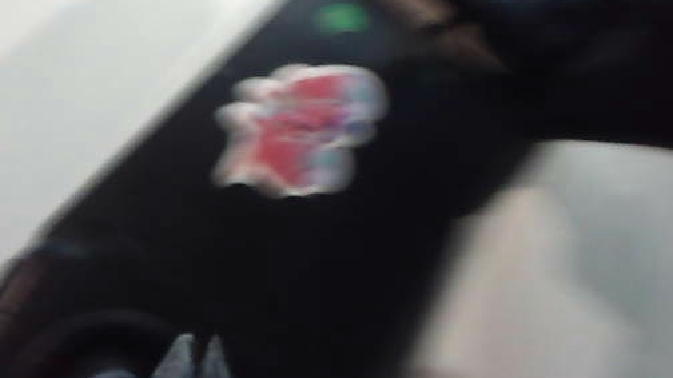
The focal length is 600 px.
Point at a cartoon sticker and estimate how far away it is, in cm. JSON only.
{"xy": [294, 123], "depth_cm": 15.7}
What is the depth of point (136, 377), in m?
0.12
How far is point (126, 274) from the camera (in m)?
0.12
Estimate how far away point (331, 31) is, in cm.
17.3
